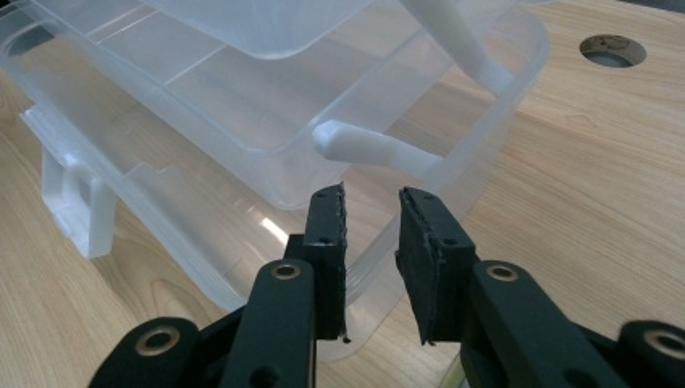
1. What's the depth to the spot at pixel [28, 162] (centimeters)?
30.6 cm
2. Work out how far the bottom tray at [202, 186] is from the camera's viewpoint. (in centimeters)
26.6 cm
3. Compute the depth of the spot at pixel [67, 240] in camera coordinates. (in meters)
0.250 m
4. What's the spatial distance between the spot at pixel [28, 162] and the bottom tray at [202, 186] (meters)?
0.176 m
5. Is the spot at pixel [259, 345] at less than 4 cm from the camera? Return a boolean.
false
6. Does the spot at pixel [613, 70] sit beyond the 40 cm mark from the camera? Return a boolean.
false
